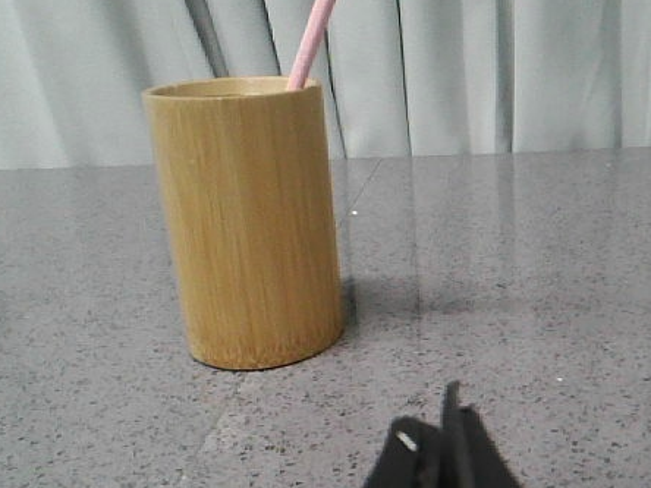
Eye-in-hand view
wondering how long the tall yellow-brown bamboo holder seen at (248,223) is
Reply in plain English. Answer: Based on the photo, the length of the tall yellow-brown bamboo holder seen at (248,223) is estimated at 14.9 cm.
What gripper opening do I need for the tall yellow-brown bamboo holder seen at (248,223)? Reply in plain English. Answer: The physical width of the tall yellow-brown bamboo holder seen at (248,223) comes out to 7.5 cm.
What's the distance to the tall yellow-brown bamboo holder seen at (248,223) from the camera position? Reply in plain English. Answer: In this image, the depth of the tall yellow-brown bamboo holder seen at (248,223) is roughly 32.2 cm.
